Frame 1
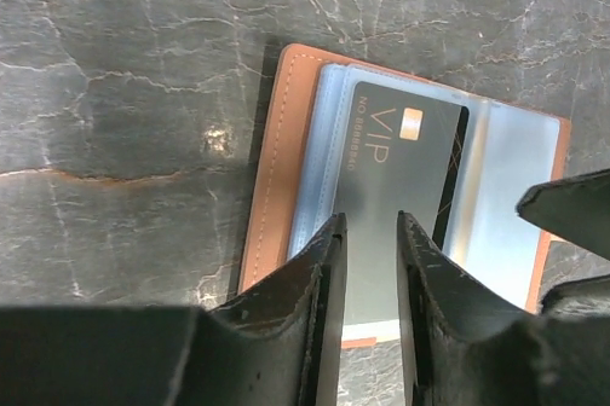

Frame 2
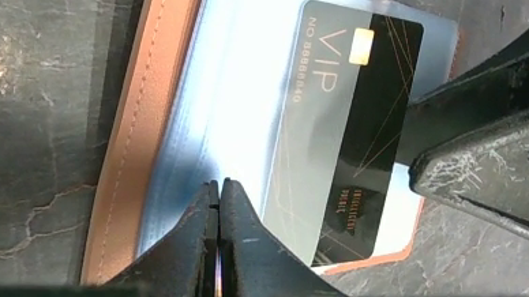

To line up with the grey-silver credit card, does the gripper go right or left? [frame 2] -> right
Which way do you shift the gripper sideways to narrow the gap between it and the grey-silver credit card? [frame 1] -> right
